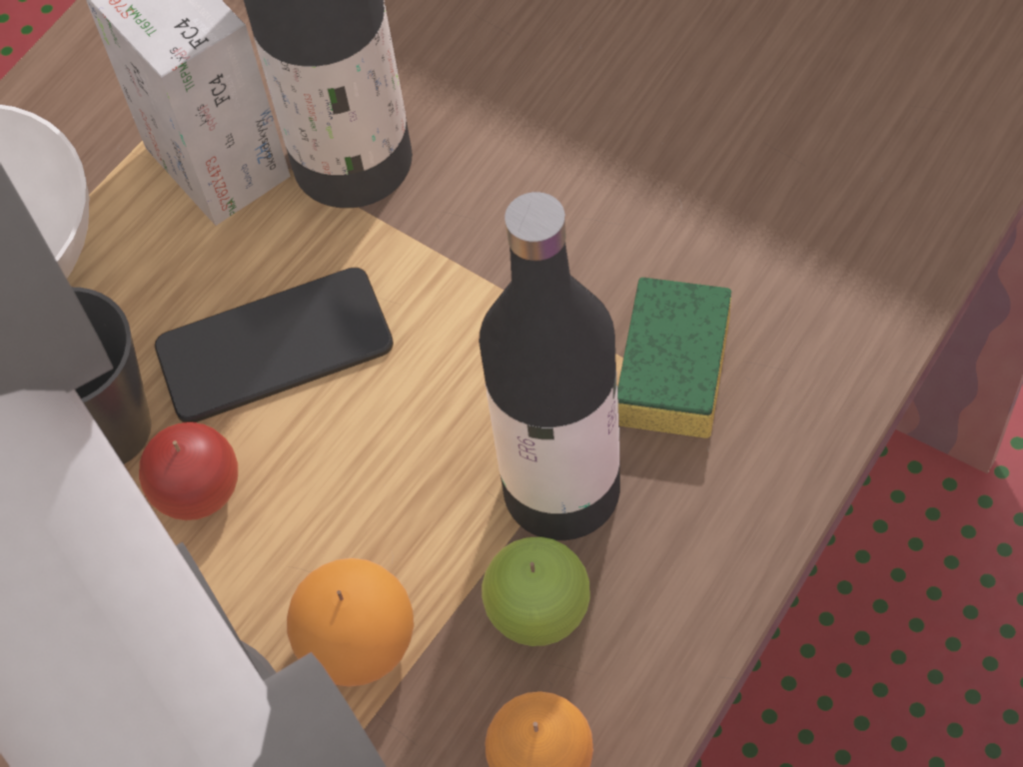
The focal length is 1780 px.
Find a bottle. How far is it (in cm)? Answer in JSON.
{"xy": [550, 383], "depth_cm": 96.7}
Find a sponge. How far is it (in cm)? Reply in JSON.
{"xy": [673, 357], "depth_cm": 115.2}
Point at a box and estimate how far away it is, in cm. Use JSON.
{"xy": [195, 97], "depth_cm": 116.7}
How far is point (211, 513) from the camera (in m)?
1.138
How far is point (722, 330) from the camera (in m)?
1.160
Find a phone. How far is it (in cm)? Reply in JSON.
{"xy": [273, 345], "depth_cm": 121.1}
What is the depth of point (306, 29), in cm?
111.0
